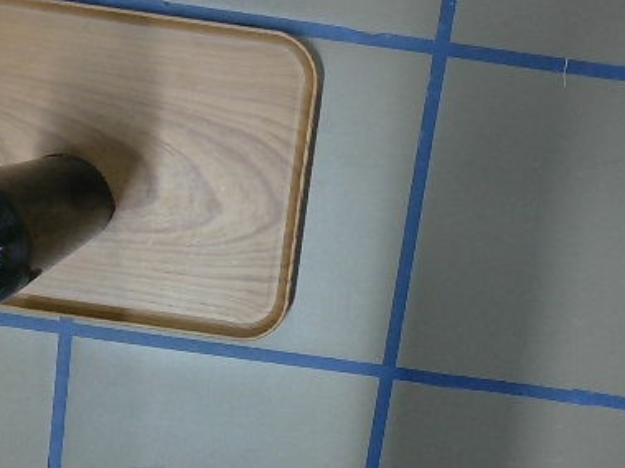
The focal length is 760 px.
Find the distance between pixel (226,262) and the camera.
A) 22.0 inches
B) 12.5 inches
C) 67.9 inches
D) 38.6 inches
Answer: A)
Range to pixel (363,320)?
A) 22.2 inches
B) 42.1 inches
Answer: A)
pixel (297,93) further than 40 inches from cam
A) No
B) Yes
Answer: A)
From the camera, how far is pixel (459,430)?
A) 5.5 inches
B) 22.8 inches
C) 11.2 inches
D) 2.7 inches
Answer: B)
